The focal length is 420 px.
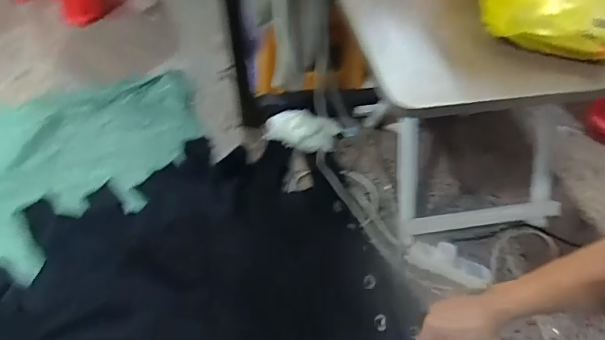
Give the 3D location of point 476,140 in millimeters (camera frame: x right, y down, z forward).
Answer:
(382, -64, 931)

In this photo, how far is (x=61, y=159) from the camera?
1198mm

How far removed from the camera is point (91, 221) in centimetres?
89.2

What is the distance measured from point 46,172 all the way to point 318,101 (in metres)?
0.795

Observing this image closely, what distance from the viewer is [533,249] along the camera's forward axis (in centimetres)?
93.6

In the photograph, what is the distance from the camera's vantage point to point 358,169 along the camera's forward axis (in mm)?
1096

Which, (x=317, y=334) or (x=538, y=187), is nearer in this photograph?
(x=317, y=334)

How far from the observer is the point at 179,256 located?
31.96 inches

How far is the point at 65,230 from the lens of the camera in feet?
2.894

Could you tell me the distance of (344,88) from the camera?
1136 mm

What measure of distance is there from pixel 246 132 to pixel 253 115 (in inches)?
2.32

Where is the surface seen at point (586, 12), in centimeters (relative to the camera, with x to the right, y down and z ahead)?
(32.9, -18.2, 49.1)

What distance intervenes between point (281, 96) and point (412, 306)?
583mm

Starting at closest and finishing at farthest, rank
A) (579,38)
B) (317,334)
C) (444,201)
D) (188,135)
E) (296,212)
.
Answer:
1. (579,38)
2. (317,334)
3. (296,212)
4. (444,201)
5. (188,135)

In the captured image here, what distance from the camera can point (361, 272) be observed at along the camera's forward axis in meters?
0.878

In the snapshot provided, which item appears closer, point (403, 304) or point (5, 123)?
point (403, 304)

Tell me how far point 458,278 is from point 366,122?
0.463m

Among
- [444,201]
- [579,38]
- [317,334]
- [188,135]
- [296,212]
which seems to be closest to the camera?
[579,38]

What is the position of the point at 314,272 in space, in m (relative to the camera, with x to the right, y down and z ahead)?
(0.025, 0.210, 0.867)

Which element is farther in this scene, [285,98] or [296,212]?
[285,98]

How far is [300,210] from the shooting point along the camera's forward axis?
904 millimetres

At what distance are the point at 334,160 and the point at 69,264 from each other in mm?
627

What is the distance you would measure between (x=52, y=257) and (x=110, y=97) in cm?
50.7
